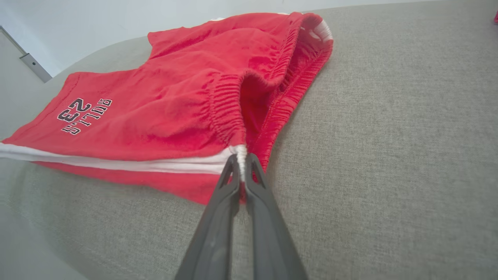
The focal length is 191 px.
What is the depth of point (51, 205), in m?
0.178
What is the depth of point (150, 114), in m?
0.159
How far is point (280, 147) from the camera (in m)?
0.147
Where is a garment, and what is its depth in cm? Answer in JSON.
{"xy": [175, 101], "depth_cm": 14.7}
